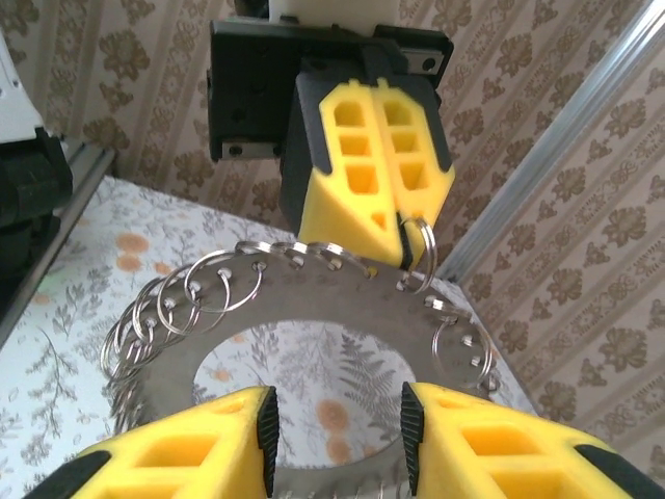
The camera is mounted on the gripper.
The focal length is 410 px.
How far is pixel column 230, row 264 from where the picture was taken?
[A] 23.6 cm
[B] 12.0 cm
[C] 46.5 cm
[B]
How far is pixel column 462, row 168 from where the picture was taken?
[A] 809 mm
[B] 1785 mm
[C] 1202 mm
[A]
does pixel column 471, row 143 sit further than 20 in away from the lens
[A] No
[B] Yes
[B]
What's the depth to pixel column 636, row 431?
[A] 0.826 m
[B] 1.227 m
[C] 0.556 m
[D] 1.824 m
[C]
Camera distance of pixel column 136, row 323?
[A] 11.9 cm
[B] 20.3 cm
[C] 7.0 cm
[A]
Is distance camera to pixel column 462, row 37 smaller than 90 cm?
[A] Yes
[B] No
[A]
